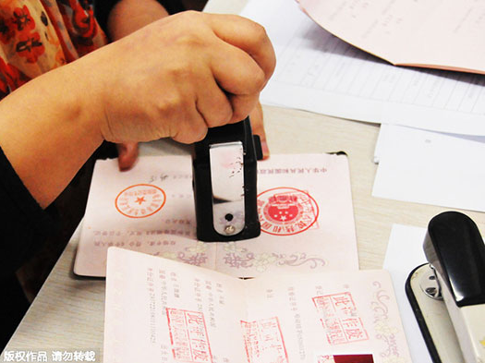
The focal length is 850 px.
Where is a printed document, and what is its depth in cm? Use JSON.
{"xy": [171, 218], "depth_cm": 56.4}
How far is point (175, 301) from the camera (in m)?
0.477
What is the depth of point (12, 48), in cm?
64.5
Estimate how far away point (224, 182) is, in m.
0.520
